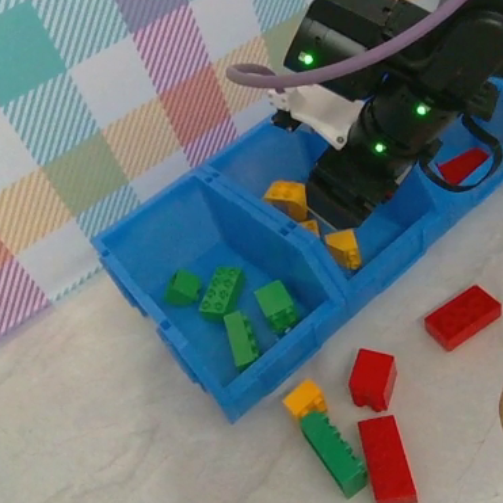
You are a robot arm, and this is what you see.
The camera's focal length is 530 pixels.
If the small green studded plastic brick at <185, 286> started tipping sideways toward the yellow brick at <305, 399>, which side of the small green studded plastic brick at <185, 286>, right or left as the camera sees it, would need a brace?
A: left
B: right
B
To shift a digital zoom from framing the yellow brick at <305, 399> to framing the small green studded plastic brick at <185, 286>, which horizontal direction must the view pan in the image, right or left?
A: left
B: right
A
